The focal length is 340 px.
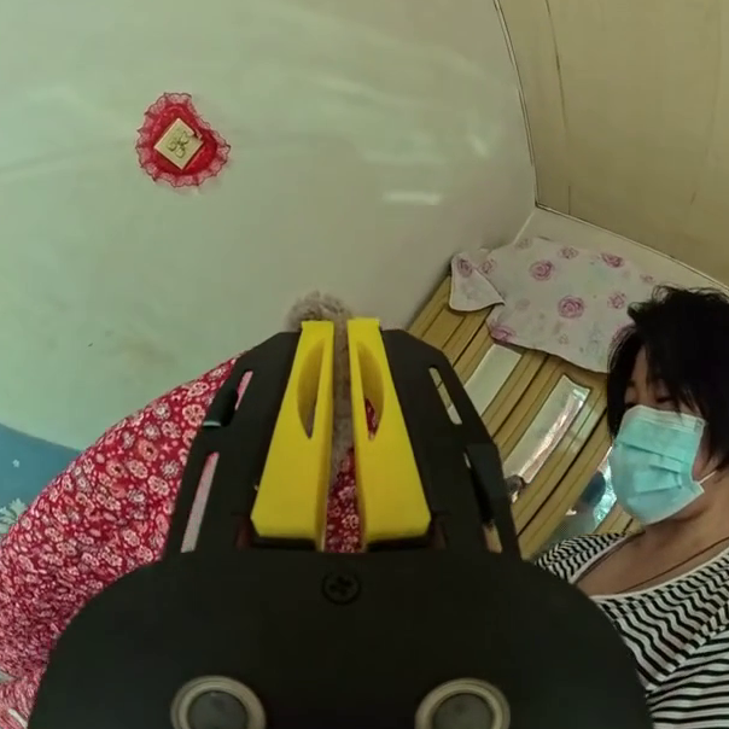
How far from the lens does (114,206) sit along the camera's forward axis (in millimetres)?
816

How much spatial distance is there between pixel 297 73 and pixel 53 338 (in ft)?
4.344

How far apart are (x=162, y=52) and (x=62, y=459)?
1522mm

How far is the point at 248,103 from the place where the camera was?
907mm

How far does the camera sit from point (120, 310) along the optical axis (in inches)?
39.20

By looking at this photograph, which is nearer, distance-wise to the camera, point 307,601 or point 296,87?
point 307,601

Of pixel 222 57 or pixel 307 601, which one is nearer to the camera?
pixel 307 601

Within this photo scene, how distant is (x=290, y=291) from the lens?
1.426 meters

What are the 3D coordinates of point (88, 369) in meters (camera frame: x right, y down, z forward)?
(-1.044, 0.045, 1.023)

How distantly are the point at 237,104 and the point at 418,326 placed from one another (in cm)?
150.5

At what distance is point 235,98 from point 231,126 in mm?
103

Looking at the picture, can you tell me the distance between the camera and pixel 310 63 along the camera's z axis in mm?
943

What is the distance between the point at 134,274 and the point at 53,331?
14.55 inches

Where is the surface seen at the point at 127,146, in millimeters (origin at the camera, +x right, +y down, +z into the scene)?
(-734, -665, 744)

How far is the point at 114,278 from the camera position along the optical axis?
928 mm

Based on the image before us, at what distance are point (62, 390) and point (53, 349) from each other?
0.620 feet

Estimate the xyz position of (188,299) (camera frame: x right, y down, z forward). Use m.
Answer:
(-0.664, -0.237, 1.154)

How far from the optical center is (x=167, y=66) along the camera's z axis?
2.211 ft

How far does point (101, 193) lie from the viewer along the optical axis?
76.8 centimetres

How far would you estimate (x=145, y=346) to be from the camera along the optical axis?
1135mm
